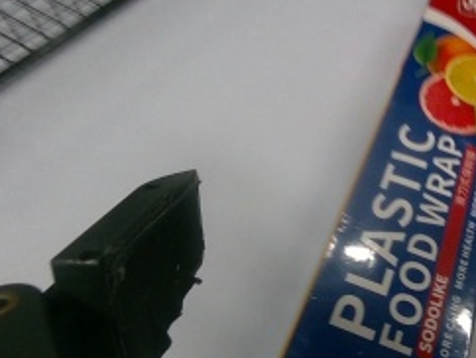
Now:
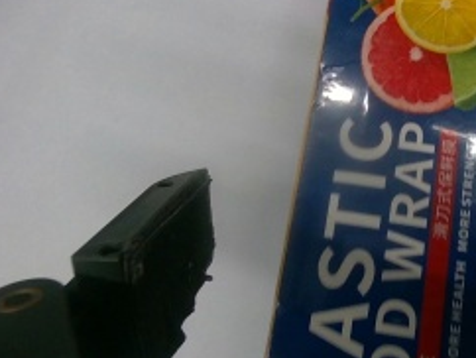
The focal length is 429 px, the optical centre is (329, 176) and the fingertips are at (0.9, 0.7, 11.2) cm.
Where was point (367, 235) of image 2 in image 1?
[410, 192]
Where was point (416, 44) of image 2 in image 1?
[456, 96]
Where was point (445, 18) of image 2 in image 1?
out of view
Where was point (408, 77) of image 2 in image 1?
[448, 112]
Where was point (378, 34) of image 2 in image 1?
[433, 87]
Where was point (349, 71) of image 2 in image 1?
[411, 101]
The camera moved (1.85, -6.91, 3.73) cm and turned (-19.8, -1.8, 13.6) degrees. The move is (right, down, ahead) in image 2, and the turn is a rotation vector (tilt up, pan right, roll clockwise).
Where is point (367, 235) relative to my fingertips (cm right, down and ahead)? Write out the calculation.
Match in image 1: (410, 192)
Lens distortion: small
Without the rotation = (410, 192) rotated by (19.8, 1.8, -13.6) degrees = (412, 17)
Shift in y = 17 - 235 = -218 px
Pixels from centre = 17 - 176 = -159 px
Depth = (focal length * move down - pixels from centre * move ahead) / shift = (429 * (-6.91) - (-159) * 3.73) / (-218) = (-2964.39 - (-593.07)) / (-218) = -2371.32 / (-218) = 10.9 cm
Right of the camera = (x - centre x) * depth / focal length = (367 - 329) * 10.9 / 429 = 1.0 cm
Down from the camera = (y - centre y) * depth / focal length = (235 - 176) * 10.9 / 429 = 1.5 cm
From the fingertips = (right, down, depth) - fingertips = (1.0, 1.5, 10.9) - (0.9, 0.7, 11.2) = (0.1, 0.8, -0.3) cm
Would closing now pinch that exact spot? yes
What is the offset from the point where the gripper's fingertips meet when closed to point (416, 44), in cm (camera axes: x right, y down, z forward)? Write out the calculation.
Match in image 1: (456, 96)
Lens distortion: small
Without the rotation = (456, 96) rotated by (19.8, 1.8, -13.6) degrees = (446, -112)
Shift in y = -112 - 44 = -156 px
Pixels from centre = -112 - 176 = -288 px
Depth = (focal length * move down - pixels from centre * move ahead) / shift = (429 * (-6.91) - (-288) * 3.73) / (-156) = (-2964.39 - (-1074.24)) / (-156) = -1890.15 / (-156) = 12.1 cm
Right of the camera = (x - centre x) * depth / focal length = (416 - 329) * 12.1 / 429 = 2.5 cm
Down from the camera = (y - centre y) * depth / focal length = (44 - 176) * 12.1 / 429 = -3.7 cm
From the fingertips = (right, down, depth) - fingertips = (2.5, -3.7, 12.1) - (0.9, 0.7, 11.2) = (1.6, -4.4, 0.9) cm
Would closing now pinch that exact spot? no
